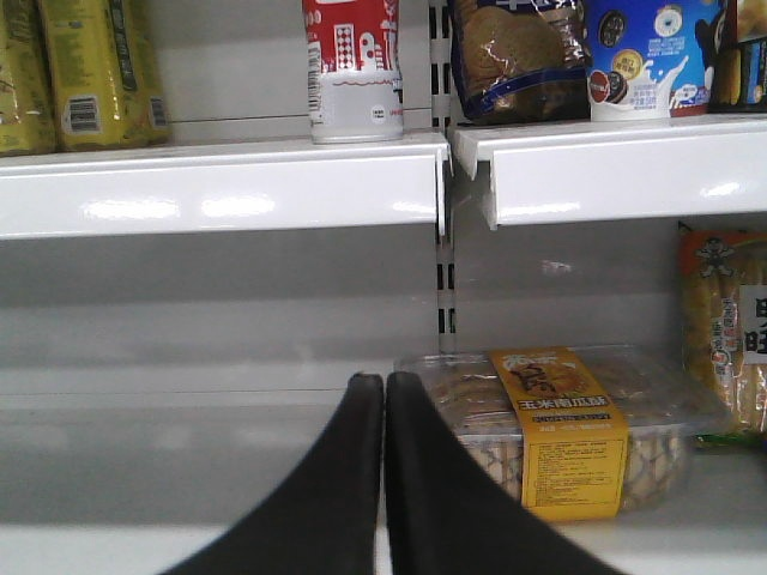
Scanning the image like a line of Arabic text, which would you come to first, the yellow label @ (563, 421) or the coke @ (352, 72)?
the yellow label
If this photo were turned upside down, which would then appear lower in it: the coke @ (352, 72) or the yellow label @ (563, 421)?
the coke
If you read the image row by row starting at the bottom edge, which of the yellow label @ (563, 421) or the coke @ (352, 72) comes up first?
the yellow label
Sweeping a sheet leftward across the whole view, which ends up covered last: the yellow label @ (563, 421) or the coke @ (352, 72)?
the coke
